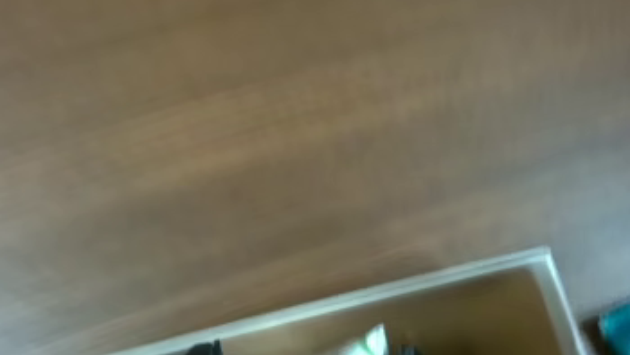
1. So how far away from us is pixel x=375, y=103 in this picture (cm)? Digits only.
32.2
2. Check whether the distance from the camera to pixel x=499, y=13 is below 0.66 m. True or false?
true
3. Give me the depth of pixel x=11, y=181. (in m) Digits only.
0.295
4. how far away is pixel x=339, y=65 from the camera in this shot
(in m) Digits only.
0.325
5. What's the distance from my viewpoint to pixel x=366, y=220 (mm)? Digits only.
307
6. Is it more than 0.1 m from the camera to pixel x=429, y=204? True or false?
true
